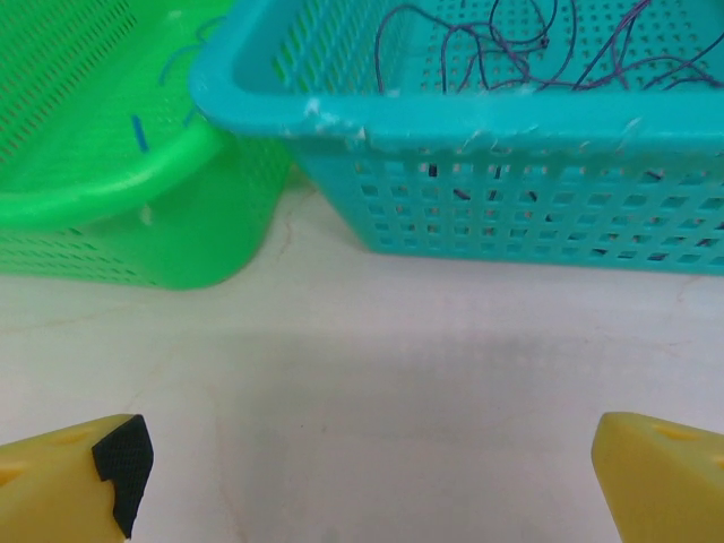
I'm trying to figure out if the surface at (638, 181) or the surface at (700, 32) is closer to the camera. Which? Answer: The surface at (638, 181).
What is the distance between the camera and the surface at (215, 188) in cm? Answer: 17.1 cm.
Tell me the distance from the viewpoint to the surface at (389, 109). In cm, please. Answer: 10.8 cm.
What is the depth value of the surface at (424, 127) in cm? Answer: 10.4 cm.
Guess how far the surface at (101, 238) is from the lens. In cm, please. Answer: 16.3 cm.
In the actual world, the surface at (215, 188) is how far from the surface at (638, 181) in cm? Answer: 14.3 cm.
